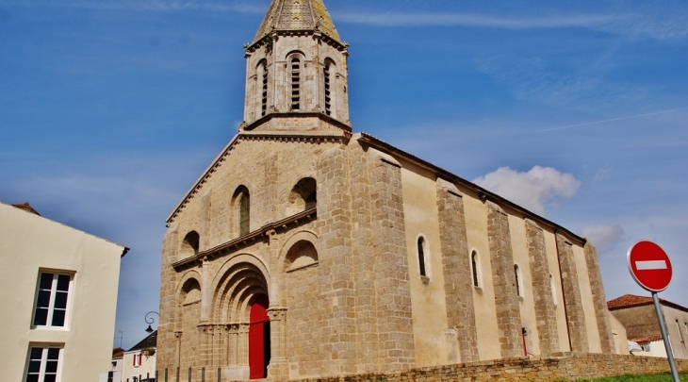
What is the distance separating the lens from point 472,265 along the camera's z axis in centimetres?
2086

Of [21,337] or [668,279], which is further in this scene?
[21,337]

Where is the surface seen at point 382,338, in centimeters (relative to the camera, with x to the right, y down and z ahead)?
(105, 404, 1567)

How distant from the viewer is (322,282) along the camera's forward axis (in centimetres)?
1677

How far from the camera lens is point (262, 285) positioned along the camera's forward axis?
20312mm

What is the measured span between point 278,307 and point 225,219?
529 centimetres

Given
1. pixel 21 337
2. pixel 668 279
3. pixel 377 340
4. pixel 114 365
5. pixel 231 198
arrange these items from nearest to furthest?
pixel 668 279 → pixel 21 337 → pixel 377 340 → pixel 231 198 → pixel 114 365

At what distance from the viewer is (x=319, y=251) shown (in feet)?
56.4

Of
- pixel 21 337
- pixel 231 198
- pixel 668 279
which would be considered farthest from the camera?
pixel 231 198

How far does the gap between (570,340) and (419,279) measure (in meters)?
12.3

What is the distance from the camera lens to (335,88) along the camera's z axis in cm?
2552

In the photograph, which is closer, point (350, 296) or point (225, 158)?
point (350, 296)

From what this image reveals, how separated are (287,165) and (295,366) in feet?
22.0

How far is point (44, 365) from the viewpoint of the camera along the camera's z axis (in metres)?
13.3

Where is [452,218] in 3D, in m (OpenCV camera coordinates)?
(3.68, 0.92, 19.31)

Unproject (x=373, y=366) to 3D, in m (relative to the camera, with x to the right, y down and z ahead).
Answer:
(0.80, 4.74, 15.42)

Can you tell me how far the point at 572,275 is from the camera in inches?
1085

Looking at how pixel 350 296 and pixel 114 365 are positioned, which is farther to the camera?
pixel 114 365

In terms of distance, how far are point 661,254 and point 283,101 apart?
19.1m

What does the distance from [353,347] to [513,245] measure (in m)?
11.3

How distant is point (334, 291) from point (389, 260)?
1824mm

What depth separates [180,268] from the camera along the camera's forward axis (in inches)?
938

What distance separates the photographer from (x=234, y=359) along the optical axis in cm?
2086
